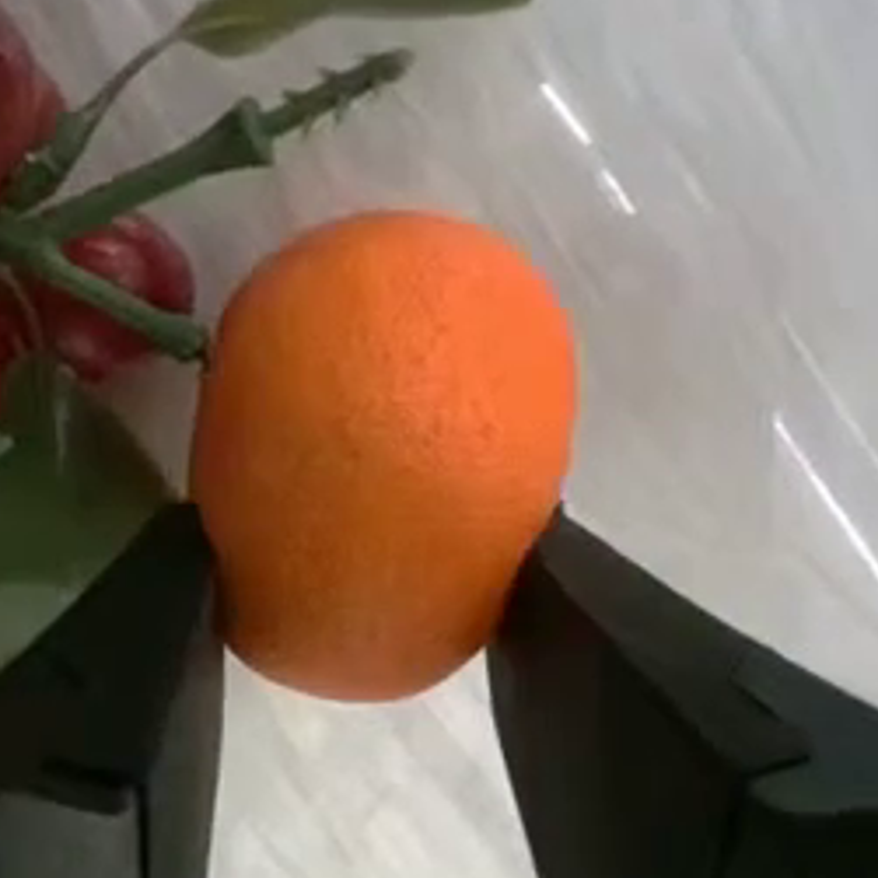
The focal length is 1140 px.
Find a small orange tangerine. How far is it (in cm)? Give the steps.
Pixel: (383, 432)
Edge pixels: (351, 702), (412, 212)
Span in the image = √((412 − 351)² + (702 − 212)²) = 494 px
True span ≈ 4.2 cm
Distance from the camera = focal length × true span ÷ span in the image = 1140 × 4.2 ÷ 494 = 9.7 cm
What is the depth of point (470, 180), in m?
0.125
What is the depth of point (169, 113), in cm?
12.4
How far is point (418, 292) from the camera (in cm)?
9.2
